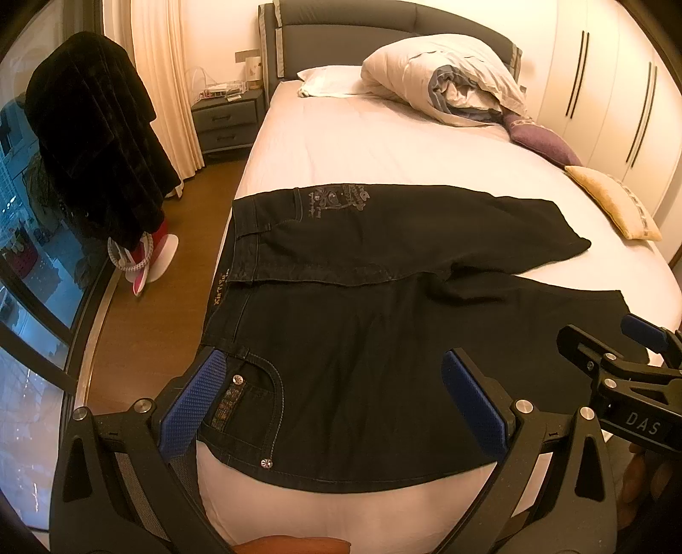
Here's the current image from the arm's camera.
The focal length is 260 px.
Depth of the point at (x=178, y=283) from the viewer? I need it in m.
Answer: approximately 1.100 m
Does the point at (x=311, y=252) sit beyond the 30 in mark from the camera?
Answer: no
